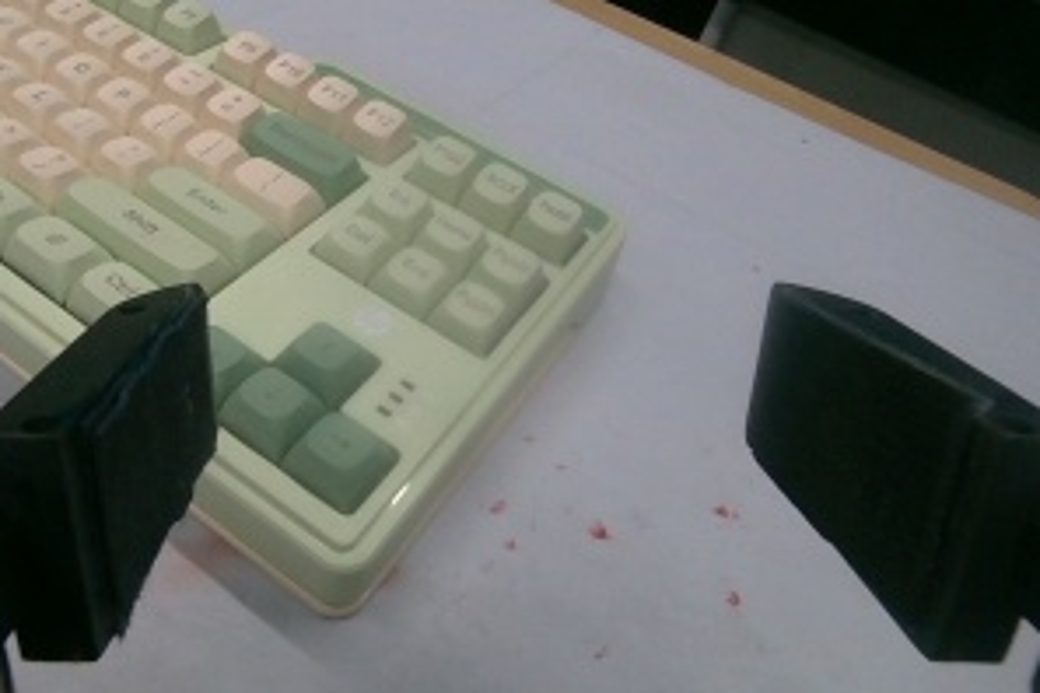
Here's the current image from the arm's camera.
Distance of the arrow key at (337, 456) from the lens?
Approx. 163 millimeters
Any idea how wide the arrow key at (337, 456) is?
Approx. 17 millimeters
